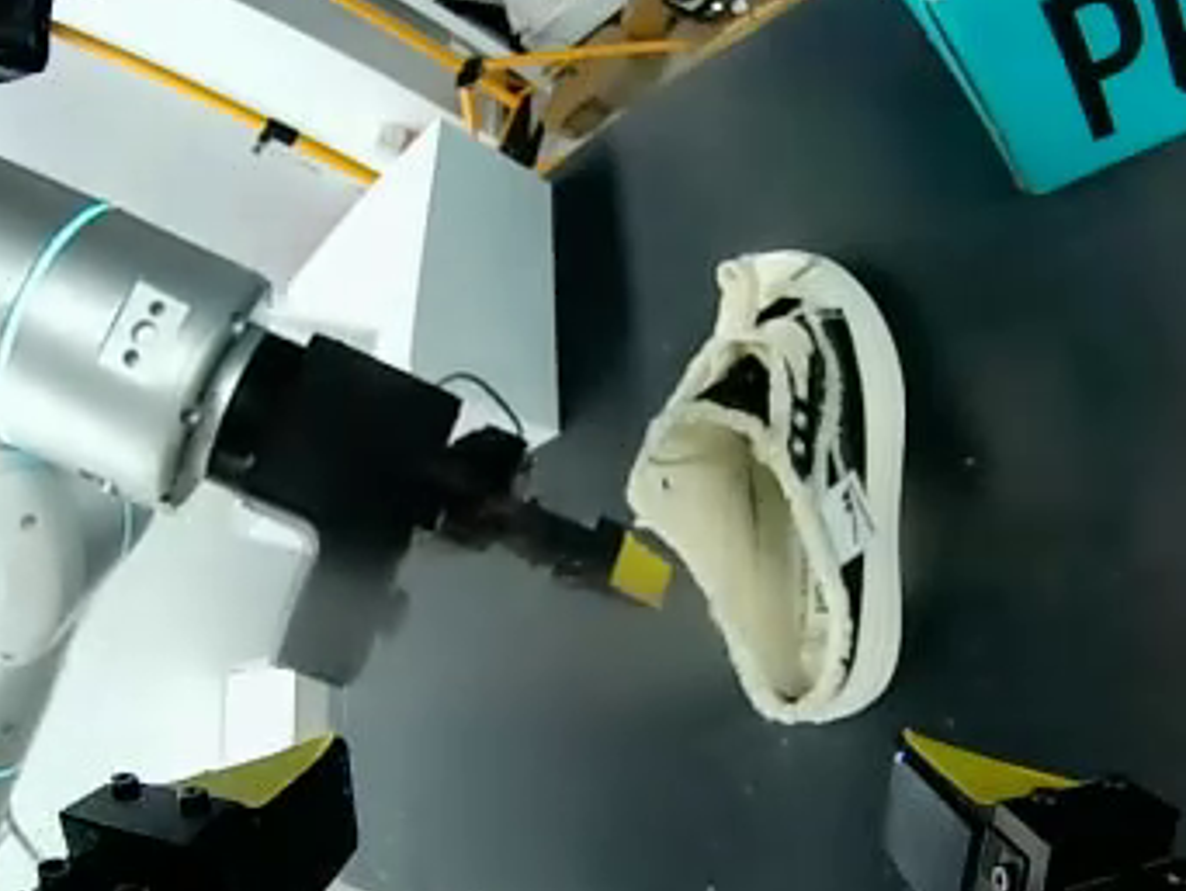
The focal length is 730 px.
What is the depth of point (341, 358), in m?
0.241
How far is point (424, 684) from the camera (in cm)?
62.1
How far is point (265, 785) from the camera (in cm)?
8.8
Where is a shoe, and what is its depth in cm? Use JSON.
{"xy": [785, 383], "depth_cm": 33.3}
